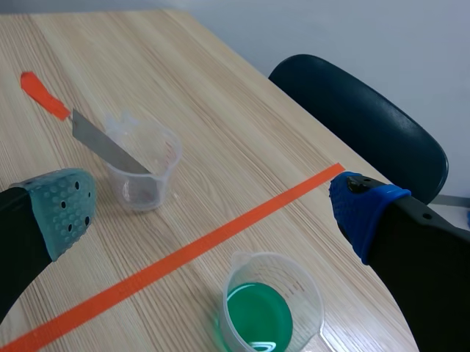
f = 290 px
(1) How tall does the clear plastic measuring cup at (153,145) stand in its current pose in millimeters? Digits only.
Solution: 84
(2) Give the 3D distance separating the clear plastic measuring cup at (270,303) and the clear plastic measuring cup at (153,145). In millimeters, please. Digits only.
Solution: 249
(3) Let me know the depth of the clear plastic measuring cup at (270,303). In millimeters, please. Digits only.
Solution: 315
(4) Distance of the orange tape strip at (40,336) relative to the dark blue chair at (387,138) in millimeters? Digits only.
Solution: 609
